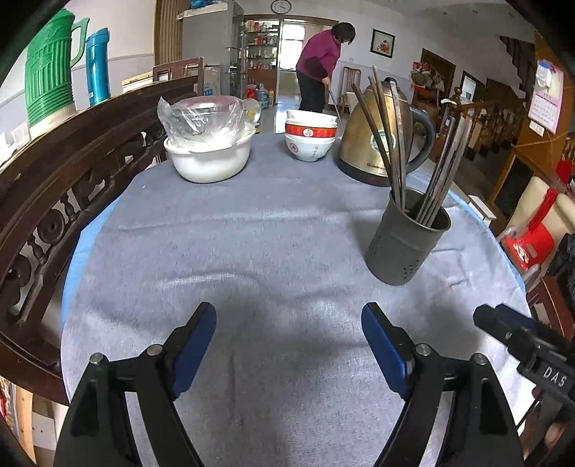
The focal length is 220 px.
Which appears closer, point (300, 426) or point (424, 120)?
point (300, 426)

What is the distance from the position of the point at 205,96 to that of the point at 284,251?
1.108 feet

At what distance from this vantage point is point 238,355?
18.8cm

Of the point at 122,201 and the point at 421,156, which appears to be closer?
the point at 122,201

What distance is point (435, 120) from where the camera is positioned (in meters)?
3.163

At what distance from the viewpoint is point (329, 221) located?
33.5 cm

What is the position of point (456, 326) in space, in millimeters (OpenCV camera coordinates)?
(223, 106, 214)

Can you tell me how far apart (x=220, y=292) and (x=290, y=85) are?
4830 mm

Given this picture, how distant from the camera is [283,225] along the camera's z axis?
1.056 ft

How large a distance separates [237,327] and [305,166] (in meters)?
0.375

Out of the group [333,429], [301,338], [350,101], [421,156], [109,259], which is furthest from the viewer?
[421,156]

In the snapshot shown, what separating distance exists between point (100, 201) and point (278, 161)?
1.329 feet

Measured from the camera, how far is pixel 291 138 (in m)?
0.434

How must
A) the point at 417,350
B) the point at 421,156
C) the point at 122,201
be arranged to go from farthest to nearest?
the point at 421,156 → the point at 122,201 → the point at 417,350

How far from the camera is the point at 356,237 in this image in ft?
1.032

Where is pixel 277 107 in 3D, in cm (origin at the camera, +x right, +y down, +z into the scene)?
(-18.3, -260.5, 356.6)

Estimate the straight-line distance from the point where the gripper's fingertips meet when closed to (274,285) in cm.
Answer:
11.9

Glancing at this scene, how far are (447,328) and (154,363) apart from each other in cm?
30.2

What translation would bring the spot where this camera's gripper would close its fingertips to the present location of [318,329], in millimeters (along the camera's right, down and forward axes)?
(32, 50, 83)

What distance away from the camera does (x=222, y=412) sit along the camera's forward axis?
147mm

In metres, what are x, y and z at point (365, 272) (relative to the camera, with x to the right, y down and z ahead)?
(0.101, 0.034, 0.270)

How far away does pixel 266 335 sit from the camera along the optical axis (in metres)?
0.206

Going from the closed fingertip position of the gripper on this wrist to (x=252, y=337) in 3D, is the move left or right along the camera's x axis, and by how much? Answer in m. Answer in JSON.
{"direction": "left", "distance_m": 0.034}

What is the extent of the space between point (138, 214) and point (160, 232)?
7.9 cm

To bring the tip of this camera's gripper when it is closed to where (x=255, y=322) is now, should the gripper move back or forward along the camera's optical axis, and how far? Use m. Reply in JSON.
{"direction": "forward", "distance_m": 0.084}

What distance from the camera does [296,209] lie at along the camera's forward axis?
35.0 cm

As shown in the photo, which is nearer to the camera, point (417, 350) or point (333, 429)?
point (417, 350)
